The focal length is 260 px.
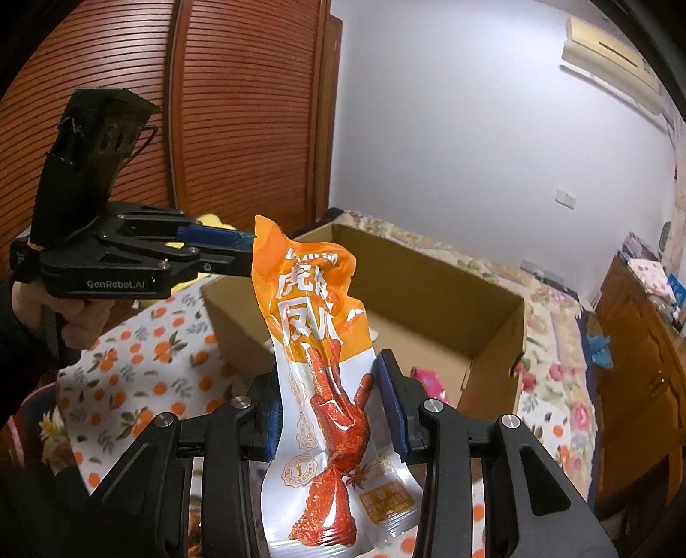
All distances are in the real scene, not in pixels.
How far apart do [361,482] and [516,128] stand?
6.744 ft

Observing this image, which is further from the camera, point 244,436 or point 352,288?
point 352,288

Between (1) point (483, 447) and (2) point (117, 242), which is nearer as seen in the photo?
(1) point (483, 447)

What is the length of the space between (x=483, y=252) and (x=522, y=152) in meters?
0.85

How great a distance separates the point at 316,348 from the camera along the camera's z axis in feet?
0.35

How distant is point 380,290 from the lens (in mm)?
405

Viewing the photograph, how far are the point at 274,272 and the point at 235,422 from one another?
0.239 feet

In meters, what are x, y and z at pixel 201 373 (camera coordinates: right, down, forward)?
(-0.176, 0.116, 0.299)

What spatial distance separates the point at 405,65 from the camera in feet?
4.72

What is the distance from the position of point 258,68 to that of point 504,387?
1.15 metres

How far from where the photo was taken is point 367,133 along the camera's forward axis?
191.3 cm

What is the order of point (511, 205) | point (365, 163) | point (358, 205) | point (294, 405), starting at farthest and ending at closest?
point (358, 205) > point (365, 163) > point (511, 205) > point (294, 405)

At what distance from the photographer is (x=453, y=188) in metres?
1.76

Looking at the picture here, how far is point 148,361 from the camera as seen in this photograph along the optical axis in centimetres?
29.6

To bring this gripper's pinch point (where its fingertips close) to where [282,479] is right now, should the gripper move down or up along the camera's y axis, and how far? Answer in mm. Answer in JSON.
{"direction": "down", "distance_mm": 34}

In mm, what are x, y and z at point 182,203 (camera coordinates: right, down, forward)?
(-515, -270, 746)

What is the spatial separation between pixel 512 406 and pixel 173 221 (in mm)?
297

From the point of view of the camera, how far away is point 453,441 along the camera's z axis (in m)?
0.06

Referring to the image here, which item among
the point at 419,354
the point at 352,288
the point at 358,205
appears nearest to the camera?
the point at 419,354

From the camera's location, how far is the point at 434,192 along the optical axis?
1.86 meters

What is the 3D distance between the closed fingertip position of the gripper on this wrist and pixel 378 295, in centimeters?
29.0

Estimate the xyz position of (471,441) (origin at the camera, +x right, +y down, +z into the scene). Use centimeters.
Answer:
(4.2, 4.8, 6.3)

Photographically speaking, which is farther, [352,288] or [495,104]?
[495,104]

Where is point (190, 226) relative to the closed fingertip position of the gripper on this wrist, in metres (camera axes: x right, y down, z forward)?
(-0.109, -0.079, 0.042)

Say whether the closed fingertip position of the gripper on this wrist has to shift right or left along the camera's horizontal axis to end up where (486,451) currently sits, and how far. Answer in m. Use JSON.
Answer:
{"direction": "right", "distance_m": 0.047}

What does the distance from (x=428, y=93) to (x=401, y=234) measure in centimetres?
118.6

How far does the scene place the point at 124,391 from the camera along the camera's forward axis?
247 millimetres
